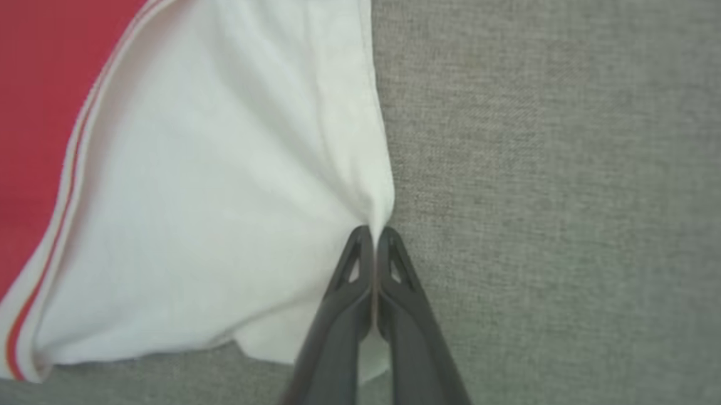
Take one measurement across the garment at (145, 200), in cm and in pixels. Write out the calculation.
Actual size ~ 12.2 cm
Opposite edges: (132, 12), (157, 350)
Apparent size = sqrt((157 - 132)**2 + (350 - 12)**2) = 339 px
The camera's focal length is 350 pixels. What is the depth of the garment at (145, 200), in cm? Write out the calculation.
Depth = focal length * actual size / apparent size = 350 * 12.2 / 339 = 12.6 cm
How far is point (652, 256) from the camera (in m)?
0.102
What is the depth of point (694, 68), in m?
0.106
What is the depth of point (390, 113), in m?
0.114
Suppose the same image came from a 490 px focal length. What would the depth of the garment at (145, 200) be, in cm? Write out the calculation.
Depth = focal length * actual size / apparent size = 490 * 12.2 / 339 = 17.6 cm
